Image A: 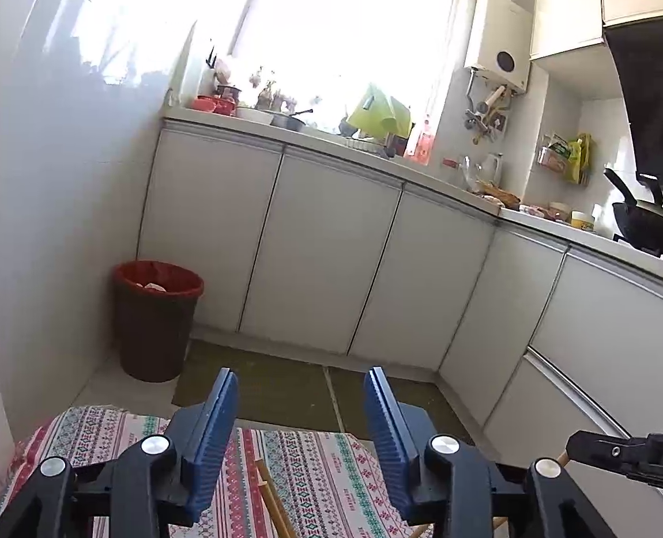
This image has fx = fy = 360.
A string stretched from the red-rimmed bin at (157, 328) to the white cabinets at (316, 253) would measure fifty-four centimetres.
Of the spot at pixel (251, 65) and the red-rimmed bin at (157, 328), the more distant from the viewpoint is the spot at pixel (251, 65).
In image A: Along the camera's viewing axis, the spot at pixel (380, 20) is one hundred fifty-one centimetres out.
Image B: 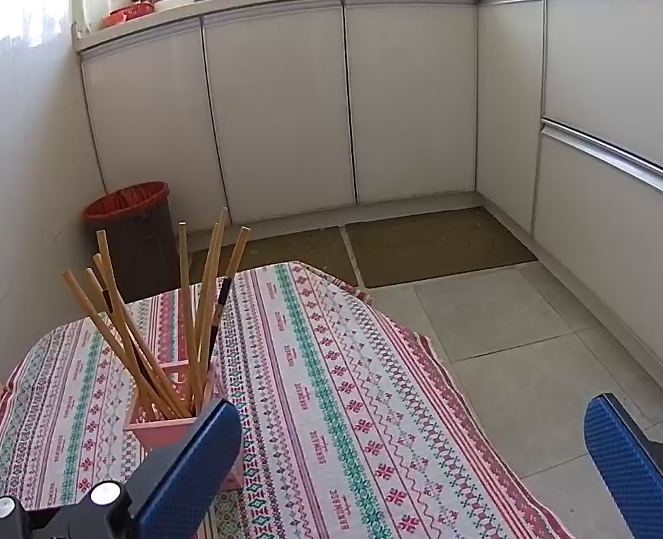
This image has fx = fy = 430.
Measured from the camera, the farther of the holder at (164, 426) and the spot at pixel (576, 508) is the spot at pixel (576, 508).
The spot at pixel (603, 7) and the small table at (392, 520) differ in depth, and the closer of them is the small table at (392, 520).
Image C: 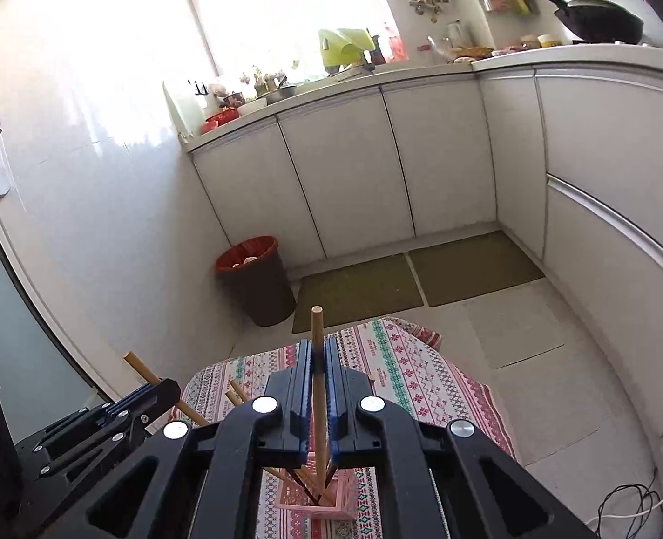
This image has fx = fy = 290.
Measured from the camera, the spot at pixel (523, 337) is seventy centimetres away.
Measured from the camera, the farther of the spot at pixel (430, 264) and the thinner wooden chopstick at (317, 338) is the spot at pixel (430, 264).
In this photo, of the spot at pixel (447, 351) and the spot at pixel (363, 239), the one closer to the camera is the spot at pixel (447, 351).
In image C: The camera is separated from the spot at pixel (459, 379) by forty-two centimetres.
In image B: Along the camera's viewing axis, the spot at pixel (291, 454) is thirty-eight centimetres out.
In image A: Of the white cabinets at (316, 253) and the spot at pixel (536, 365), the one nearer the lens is the spot at pixel (536, 365).
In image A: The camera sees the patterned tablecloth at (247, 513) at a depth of thirty-six centimetres.
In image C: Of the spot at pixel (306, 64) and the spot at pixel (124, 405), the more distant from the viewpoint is the spot at pixel (306, 64).
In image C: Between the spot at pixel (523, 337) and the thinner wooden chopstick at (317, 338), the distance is eighty-four centimetres.
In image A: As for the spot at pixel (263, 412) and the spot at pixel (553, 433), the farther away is the spot at pixel (263, 412).
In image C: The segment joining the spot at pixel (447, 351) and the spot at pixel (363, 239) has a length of sixty-two centimetres.
